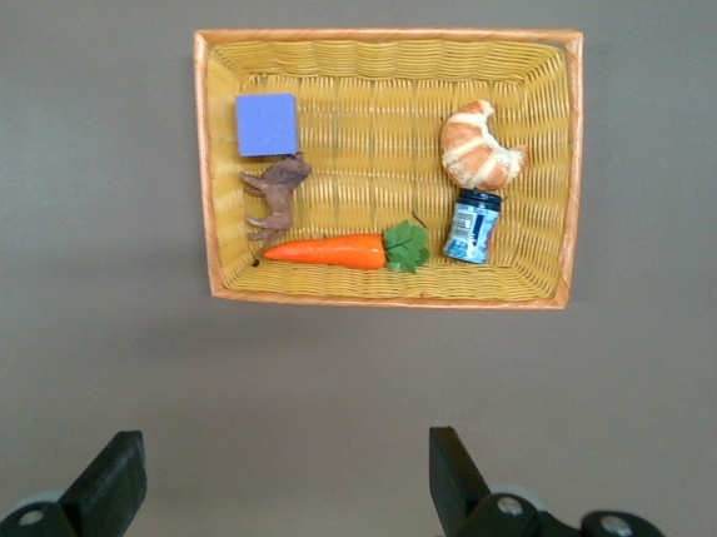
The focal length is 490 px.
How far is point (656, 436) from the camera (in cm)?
59.4
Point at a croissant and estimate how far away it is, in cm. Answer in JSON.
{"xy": [477, 163], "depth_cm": 51.3}
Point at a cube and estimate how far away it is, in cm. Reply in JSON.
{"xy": [265, 117], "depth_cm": 49.5}
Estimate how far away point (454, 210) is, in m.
0.54
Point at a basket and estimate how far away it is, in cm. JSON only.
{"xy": [377, 92], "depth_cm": 54.8}
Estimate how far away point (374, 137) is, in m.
0.56
